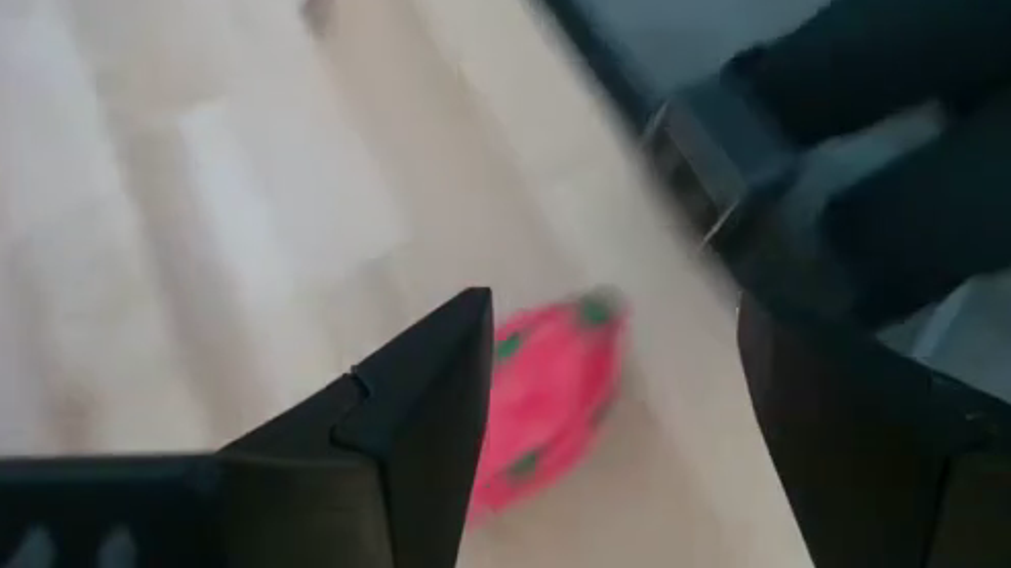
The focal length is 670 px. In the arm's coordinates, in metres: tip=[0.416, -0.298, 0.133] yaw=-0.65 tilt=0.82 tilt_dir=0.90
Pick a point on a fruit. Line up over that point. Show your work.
Fruit: at (546, 396)
Going straight down, the gripper lands at: (593, 416)
Error right in the image: about -0.014 m
Error up in the image: about 0.005 m
Image right, in the arm's axes = (cos(yaw), sin(yaw)) = (cos(-0.65), sin(-0.65)) = (0.796, -0.605)
Image up, in the arm's axes = (-sin(yaw), cos(yaw)) = (0.605, 0.796)
Move = error right * image right + error up * image up = -0.014 * (0.796, -0.605) + 0.005 * (0.605, 0.796) = (-0.008, 0.012) m
New position = tip + move = (0.416, -0.298) + (-0.008, 0.012) = (0.408, -0.286) m
Length of the move = sqrt((-0.008)^2 + 0.012^2) = 0.014 m
Lined up before moving (within 0.02 m)? 0.014 < 0.02, so yes
